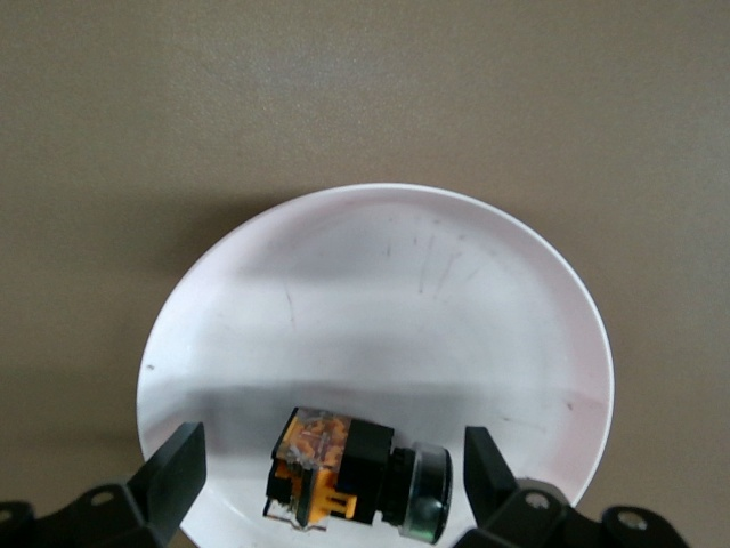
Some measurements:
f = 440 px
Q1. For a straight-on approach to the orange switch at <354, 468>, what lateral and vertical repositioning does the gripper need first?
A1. Jog 0.6 cm right and 1.0 cm down.

